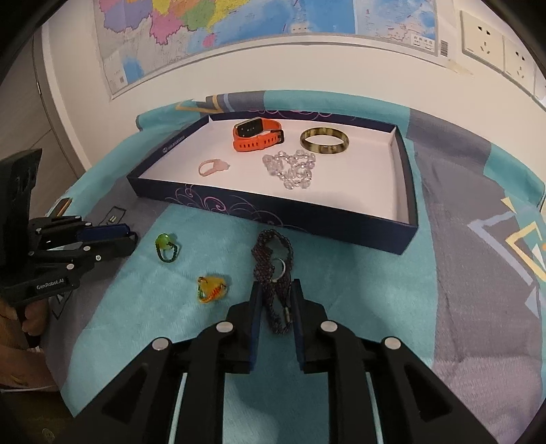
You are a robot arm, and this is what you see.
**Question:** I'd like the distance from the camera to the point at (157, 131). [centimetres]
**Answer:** Approximately 40.5 centimetres.

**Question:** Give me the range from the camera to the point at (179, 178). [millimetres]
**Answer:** Its depth is about 227 millimetres.

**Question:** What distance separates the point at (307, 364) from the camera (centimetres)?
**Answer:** Estimated at 6.4 centimetres.

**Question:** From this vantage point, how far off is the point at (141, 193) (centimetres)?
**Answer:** I'd say 21.2 centimetres.

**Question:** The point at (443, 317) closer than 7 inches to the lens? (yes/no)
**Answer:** Yes.

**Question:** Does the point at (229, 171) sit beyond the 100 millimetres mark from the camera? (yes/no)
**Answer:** Yes.

